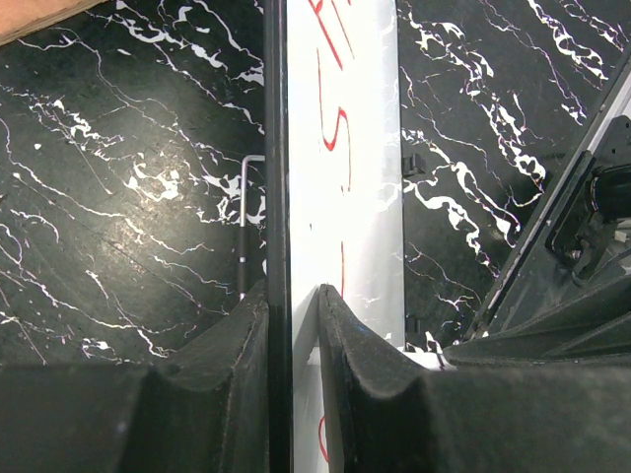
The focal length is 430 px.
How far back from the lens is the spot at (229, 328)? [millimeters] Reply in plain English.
It's about 97mm away.
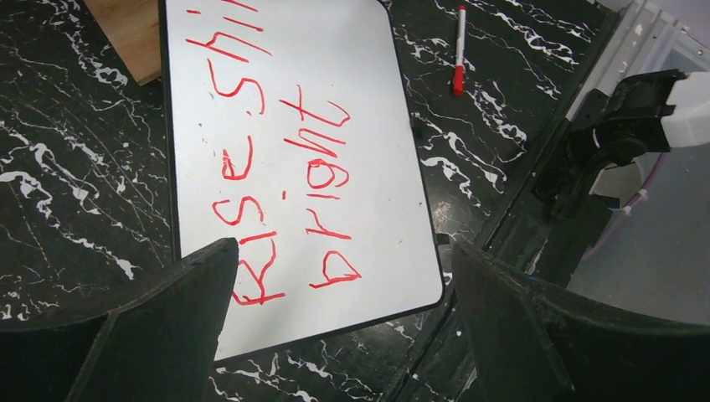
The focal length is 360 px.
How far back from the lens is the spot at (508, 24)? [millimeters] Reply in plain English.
It's about 550mm away.
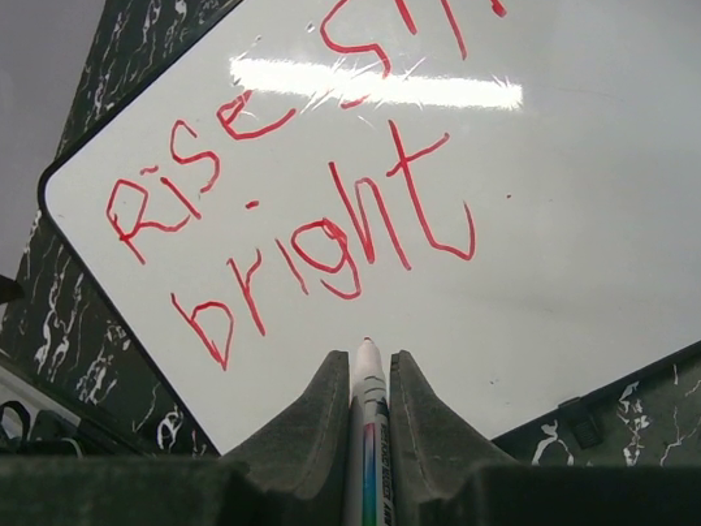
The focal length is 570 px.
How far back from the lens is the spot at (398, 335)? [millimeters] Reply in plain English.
It's about 334mm away.
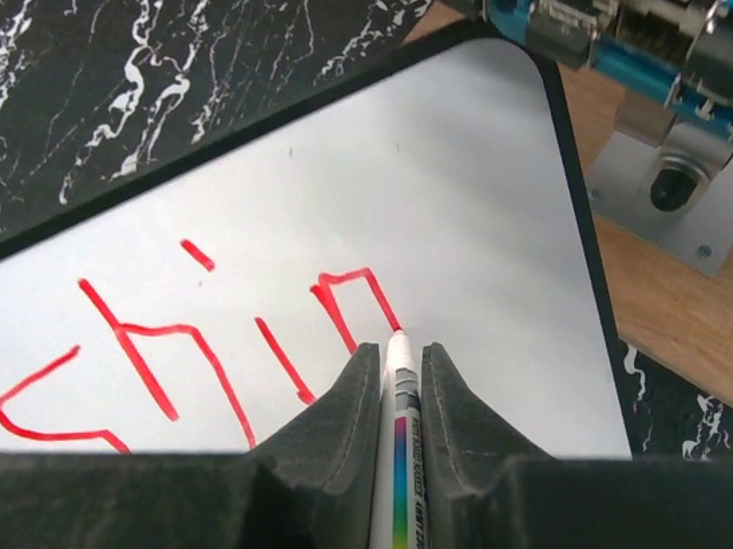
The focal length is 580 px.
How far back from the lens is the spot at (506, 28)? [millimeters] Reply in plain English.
It's about 119mm away.
